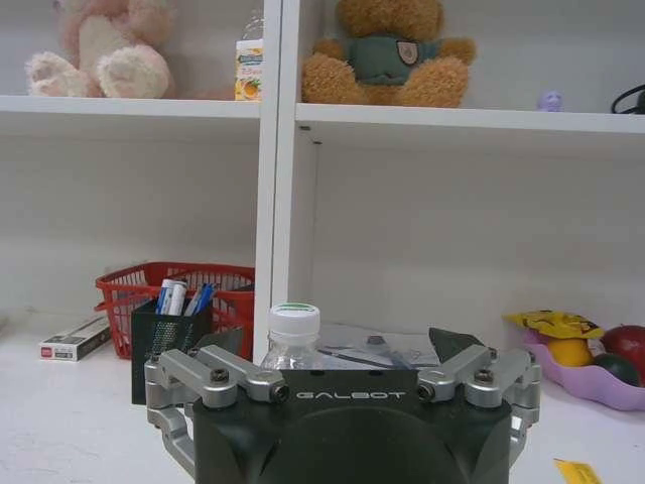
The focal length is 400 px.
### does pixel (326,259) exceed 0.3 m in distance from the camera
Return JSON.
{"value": true}

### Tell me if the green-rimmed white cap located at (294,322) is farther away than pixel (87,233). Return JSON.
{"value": false}

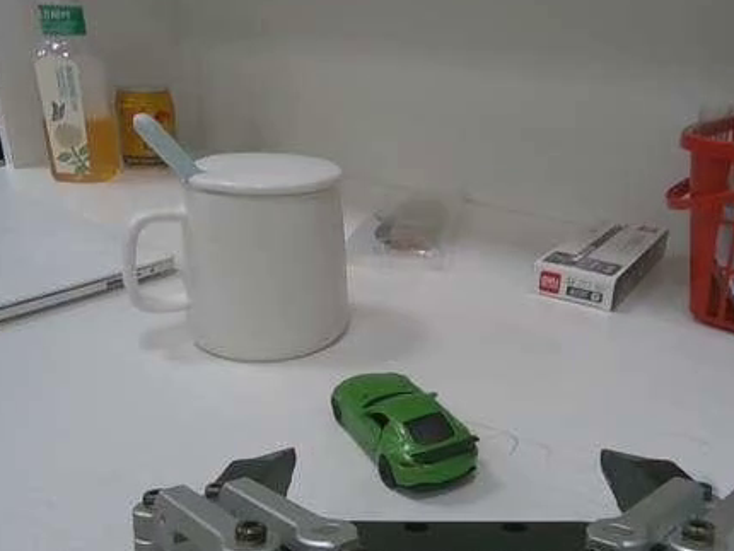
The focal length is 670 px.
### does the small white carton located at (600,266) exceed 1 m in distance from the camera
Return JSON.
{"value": false}

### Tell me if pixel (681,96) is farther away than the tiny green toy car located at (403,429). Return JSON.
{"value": true}

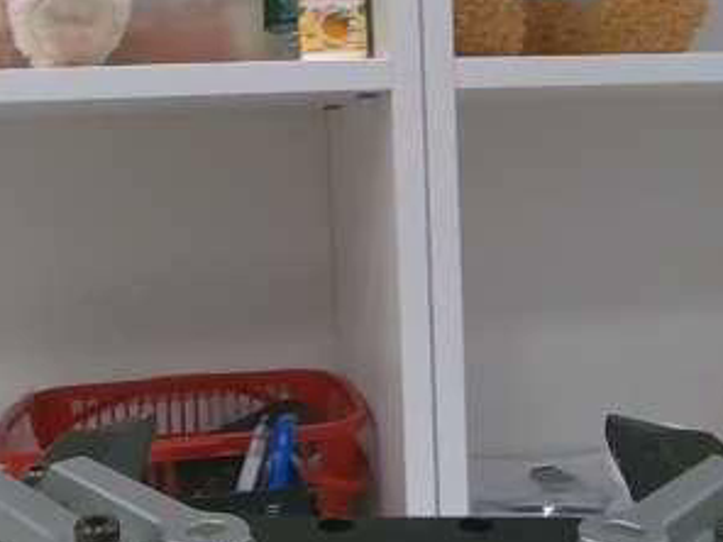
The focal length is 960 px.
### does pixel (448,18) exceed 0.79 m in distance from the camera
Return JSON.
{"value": false}

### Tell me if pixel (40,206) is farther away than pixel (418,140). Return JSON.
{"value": true}

